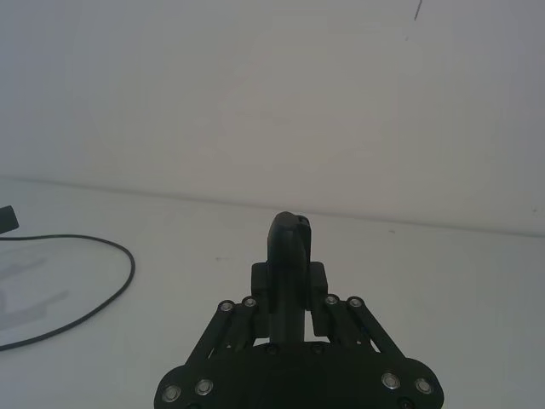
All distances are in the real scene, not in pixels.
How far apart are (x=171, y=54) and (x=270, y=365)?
54.7 cm

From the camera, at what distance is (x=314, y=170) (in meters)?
0.57

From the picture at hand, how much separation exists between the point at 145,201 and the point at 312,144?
32.5 centimetres

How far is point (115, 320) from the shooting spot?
1.151 feet

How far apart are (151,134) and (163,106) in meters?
0.06

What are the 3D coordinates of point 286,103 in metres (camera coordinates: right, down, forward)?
(0.022, -0.160, 0.535)

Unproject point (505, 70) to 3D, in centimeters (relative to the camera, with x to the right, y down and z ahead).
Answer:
(32.3, -18.5, 46.1)

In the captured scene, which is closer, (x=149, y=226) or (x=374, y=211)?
(x=149, y=226)

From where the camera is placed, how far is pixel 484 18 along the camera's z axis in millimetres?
440

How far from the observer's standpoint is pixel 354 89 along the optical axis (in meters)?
0.51

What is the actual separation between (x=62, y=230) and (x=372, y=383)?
55.1 centimetres

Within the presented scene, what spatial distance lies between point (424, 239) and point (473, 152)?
0.508 feet

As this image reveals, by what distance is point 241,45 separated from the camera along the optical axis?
512mm

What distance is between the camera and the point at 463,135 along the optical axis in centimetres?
50.5

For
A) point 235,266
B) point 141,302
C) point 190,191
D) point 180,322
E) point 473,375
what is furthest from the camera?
point 190,191

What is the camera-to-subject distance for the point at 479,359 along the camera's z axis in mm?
314

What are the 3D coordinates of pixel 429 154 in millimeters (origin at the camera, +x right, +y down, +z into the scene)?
(246, -77, 526)

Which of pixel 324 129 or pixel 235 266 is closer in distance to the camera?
pixel 235 266

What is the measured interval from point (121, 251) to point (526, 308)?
51.2 centimetres

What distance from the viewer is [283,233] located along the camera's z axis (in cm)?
15.4

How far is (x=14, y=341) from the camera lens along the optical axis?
324 mm

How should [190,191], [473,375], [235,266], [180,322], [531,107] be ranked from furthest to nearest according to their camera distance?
[190,191] → [531,107] → [235,266] → [180,322] → [473,375]

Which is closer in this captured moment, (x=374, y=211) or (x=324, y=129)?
(x=324, y=129)
